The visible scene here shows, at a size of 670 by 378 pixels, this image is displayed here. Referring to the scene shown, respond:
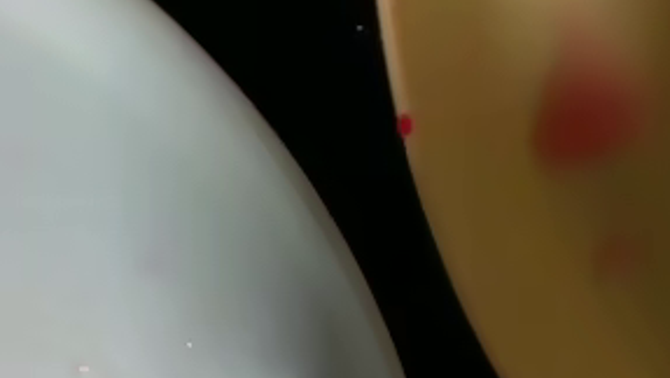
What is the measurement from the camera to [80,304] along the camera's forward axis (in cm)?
10.0

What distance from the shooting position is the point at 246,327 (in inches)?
3.76

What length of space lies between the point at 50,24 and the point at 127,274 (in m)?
0.03

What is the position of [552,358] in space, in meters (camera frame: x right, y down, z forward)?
(0.023, 0.018, 0.078)

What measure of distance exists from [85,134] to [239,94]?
20 mm

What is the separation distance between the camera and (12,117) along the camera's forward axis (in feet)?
0.33

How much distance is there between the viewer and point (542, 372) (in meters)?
0.08

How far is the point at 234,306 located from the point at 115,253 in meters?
0.02

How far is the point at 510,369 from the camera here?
7.7 centimetres

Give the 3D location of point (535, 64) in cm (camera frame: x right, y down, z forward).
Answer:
(2.1, -1.3, 7.7)

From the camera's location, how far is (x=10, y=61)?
0.10m

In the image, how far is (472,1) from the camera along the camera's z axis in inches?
2.94

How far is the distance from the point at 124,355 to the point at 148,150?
2.7cm

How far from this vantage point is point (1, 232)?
10.1 centimetres

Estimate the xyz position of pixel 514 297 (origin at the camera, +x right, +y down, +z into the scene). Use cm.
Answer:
(1.9, 1.1, 7.8)

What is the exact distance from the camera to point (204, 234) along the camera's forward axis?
0.10 meters

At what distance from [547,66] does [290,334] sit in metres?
0.04

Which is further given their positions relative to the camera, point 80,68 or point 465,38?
point 80,68

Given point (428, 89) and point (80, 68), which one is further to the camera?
point (80, 68)

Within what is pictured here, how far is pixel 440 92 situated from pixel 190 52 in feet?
0.11
